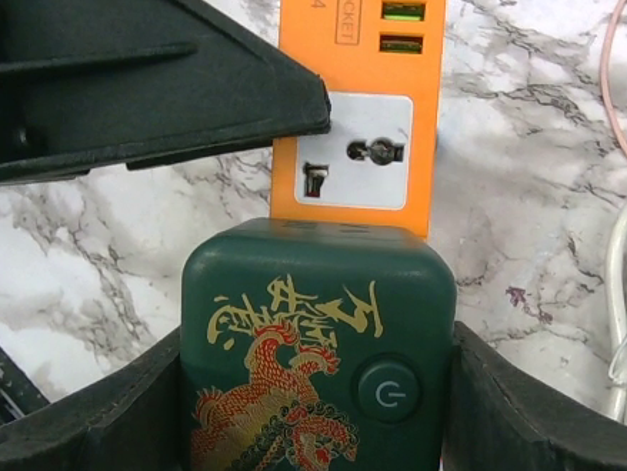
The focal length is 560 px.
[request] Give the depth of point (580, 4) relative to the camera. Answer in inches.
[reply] The depth is 11.5 inches.
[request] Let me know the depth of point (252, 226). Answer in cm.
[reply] Depth: 13.7 centimeters.
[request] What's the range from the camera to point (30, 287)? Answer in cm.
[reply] 40.4 centimeters from the camera.
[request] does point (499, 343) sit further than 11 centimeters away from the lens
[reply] yes
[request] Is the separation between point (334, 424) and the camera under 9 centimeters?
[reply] no
